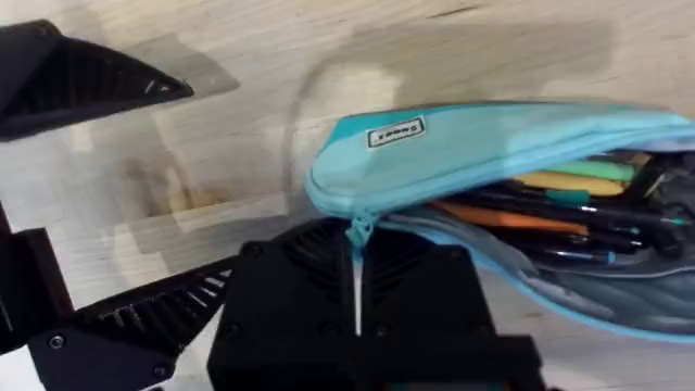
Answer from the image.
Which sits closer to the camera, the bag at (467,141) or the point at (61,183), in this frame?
the bag at (467,141)
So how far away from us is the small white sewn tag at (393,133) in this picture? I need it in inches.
8.9 in
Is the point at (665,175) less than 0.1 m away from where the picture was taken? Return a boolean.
false
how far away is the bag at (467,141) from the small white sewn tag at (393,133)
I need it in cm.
4.4 cm
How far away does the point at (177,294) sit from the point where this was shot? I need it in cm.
20.6 cm
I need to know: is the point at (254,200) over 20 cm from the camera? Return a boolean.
true
